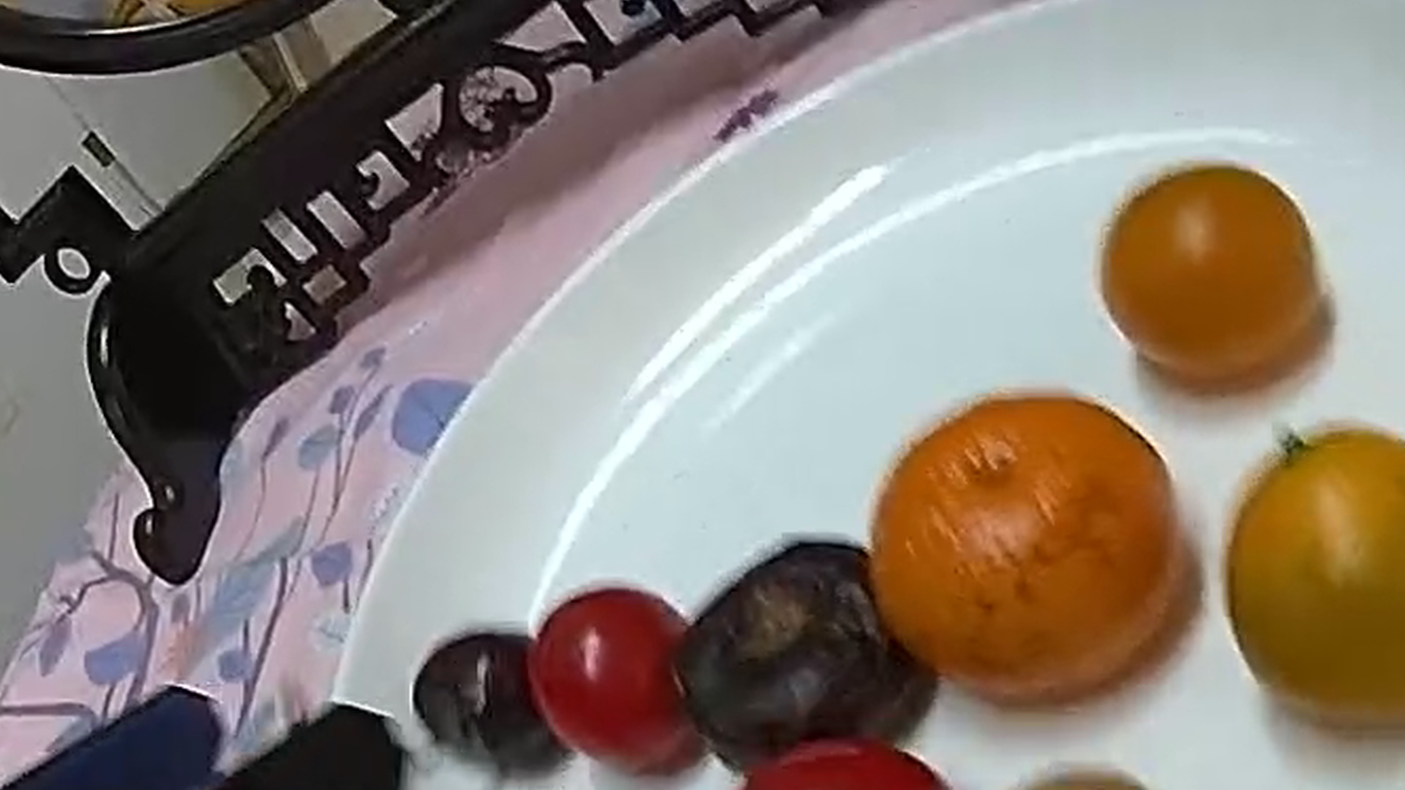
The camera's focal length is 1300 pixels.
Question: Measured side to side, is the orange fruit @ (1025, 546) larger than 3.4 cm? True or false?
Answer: True

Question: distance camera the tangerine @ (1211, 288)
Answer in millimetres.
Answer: 201 mm

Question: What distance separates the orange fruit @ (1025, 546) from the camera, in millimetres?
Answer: 176 mm

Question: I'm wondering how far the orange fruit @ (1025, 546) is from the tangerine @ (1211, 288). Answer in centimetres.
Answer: 5.8 cm

